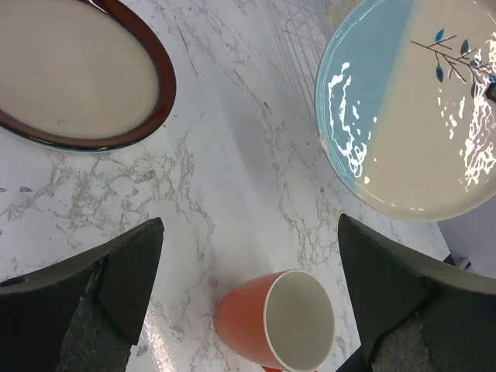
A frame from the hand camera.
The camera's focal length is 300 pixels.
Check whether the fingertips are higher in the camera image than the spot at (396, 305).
Yes.
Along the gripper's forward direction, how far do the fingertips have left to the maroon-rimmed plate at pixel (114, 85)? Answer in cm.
I'd say 20.5 cm.
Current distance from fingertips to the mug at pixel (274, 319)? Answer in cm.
About 20.4 cm.
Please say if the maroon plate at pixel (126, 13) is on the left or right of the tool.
Easy: left.
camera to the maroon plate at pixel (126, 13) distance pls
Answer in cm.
About 34.6 cm.
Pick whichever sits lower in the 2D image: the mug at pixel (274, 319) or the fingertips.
In the 2D image, the mug at pixel (274, 319) appears lower than the fingertips.
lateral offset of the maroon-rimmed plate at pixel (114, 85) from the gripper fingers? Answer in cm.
From here, 14.4 cm left.
